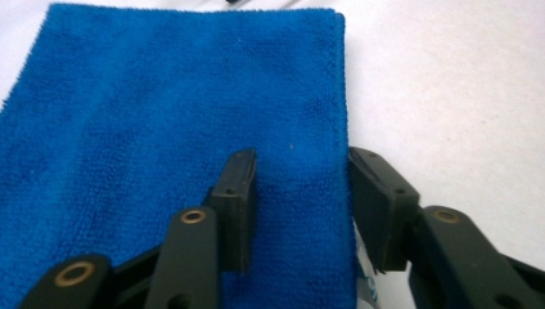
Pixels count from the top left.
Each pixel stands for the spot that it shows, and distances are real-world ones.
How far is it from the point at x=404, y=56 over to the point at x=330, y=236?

approx 11.0 centimetres

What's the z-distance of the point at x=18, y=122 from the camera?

Roughly 10.5 centimetres.

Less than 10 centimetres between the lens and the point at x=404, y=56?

no

